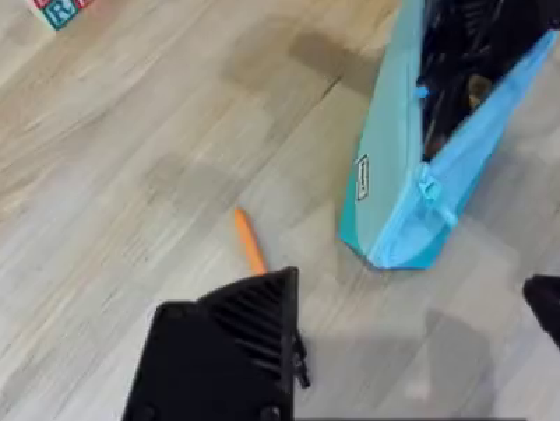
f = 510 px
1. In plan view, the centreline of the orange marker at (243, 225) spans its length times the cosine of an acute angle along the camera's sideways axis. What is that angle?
70°
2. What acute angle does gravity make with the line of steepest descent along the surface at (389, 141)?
22°
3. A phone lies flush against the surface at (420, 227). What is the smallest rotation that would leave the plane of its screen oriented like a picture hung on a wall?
27°
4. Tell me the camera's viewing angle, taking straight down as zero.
20°
